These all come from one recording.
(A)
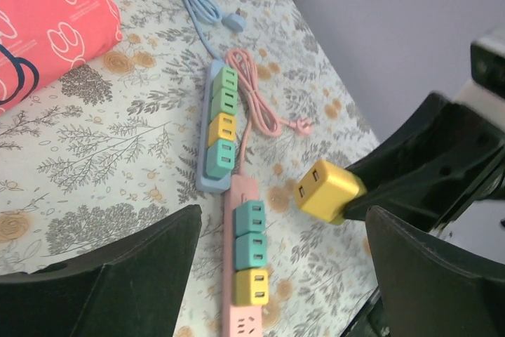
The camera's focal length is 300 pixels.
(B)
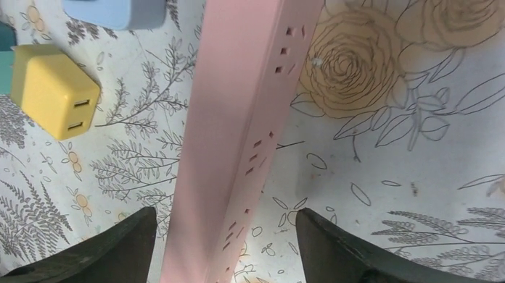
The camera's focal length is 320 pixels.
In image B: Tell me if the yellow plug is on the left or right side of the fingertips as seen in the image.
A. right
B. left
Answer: B.
